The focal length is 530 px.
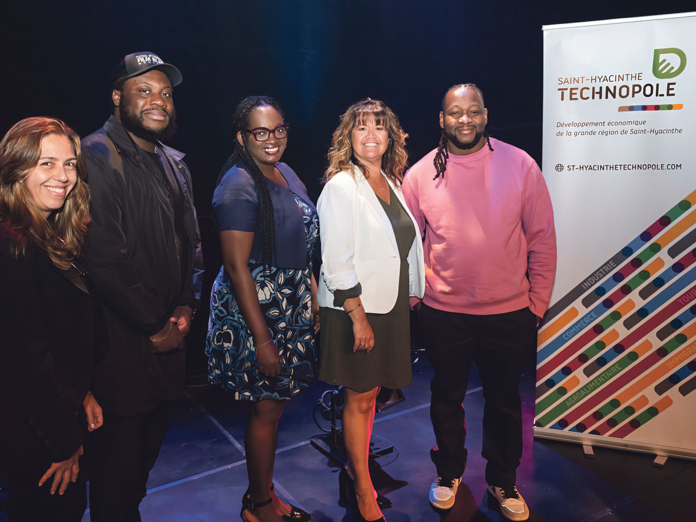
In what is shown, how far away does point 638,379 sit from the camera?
2.85 m

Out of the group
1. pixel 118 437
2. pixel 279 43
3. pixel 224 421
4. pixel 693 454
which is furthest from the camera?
pixel 279 43

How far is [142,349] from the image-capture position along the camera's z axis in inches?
67.1

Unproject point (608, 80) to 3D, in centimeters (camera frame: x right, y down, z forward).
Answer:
(127, -88, 265)

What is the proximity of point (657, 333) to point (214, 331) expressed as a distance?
87.7 inches

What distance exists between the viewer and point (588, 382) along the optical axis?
9.63 ft

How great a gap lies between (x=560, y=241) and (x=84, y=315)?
2.34 m

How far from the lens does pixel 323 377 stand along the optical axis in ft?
7.21

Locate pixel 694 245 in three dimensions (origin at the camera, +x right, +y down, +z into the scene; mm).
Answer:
(1707, -77, 2694)

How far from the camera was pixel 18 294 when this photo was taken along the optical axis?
125 cm

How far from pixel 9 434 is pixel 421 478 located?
6.45ft

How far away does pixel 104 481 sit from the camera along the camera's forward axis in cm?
165

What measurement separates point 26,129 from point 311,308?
1249 millimetres

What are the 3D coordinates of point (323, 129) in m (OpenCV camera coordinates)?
(-0.21, -1.09, 4.43)

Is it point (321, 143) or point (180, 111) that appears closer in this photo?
point (180, 111)

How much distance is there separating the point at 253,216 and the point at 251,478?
1070 mm

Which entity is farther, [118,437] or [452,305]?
[452,305]

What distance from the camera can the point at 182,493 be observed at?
2.54 m

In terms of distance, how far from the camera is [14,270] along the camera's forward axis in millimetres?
1240

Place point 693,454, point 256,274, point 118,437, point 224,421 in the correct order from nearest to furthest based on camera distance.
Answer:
point 118,437
point 256,274
point 693,454
point 224,421

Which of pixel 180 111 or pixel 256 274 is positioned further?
pixel 180 111

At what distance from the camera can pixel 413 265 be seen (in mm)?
2336

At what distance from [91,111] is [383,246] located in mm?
2183
